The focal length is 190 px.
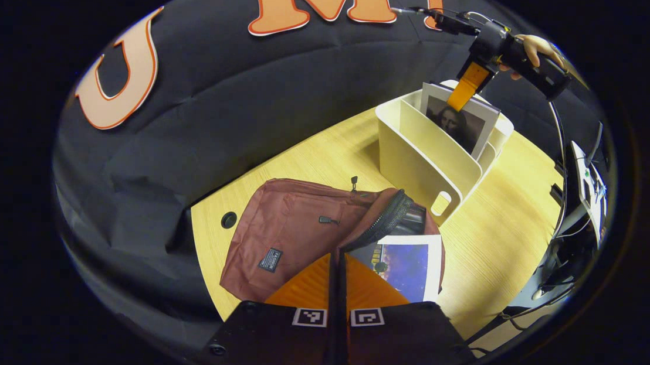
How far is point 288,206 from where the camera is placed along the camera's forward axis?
33.7cm

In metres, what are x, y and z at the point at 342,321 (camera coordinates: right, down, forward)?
(0.007, 0.069, 0.060)

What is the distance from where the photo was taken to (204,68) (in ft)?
0.74

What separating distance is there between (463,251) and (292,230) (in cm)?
34.7

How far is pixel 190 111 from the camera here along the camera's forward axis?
11.07 inches

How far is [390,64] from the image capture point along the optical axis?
1.443ft

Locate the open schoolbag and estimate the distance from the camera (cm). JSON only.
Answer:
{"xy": [303, 232], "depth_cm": 31.8}

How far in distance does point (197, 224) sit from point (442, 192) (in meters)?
0.62

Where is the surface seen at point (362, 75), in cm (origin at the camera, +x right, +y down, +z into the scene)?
(10.1, -33.9, 43.8)

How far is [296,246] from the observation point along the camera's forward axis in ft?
1.01

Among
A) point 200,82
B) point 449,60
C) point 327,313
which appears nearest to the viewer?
point 327,313

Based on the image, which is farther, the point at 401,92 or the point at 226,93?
the point at 401,92

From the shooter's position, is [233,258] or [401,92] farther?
[401,92]

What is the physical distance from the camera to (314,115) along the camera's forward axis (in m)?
0.49

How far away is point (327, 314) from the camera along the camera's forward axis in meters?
0.06

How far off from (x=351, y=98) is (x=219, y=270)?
0.64 meters

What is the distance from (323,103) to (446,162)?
34.8 centimetres

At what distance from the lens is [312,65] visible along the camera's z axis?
1.124 ft
